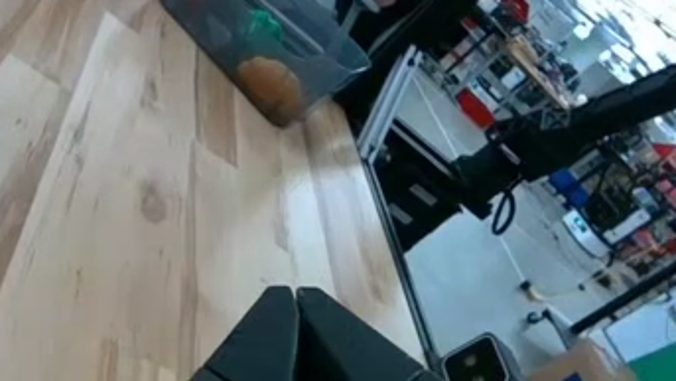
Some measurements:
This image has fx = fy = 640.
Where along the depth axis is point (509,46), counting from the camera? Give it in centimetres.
504.5 centimetres
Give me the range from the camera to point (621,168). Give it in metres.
5.016 metres
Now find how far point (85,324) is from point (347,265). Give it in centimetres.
27.5 centimetres
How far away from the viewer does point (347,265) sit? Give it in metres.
0.512 metres
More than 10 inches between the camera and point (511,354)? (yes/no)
Yes
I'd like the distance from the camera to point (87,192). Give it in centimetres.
32.3 centimetres
